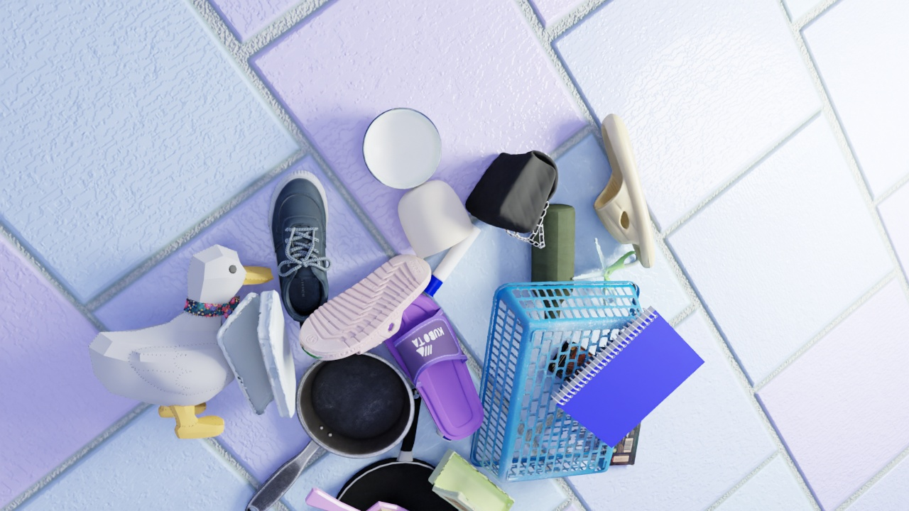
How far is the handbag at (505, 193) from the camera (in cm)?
99.7
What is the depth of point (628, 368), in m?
1.023
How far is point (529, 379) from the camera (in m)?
1.036
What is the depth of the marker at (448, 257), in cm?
105.5
